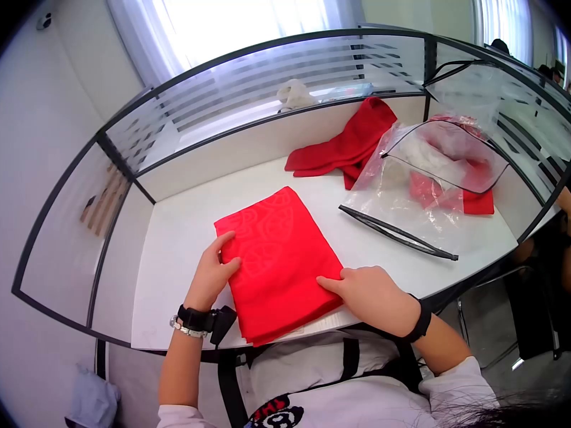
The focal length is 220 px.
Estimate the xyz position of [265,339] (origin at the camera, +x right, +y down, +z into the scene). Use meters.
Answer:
(-0.035, 0.215, 0.334)

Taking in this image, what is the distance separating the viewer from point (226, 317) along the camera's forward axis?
325 millimetres

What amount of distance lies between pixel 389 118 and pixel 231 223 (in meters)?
0.496

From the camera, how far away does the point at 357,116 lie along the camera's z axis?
54.3 cm

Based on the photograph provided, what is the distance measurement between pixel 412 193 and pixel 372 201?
3.79 inches

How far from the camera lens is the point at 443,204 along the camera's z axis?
378 millimetres

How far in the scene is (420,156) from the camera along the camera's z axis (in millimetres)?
437

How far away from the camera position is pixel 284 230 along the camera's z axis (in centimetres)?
44.3

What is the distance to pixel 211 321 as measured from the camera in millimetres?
316

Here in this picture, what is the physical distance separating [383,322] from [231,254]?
11.64 inches

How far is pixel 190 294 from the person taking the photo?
1.024 feet

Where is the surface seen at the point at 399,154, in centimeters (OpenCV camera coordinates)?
(25.4, -13.7, 43.3)

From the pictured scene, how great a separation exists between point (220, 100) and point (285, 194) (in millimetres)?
299

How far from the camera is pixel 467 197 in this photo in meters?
0.357

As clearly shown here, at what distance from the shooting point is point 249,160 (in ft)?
2.624

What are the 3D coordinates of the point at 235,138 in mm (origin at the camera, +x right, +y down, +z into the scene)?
(-184, -283, 770)
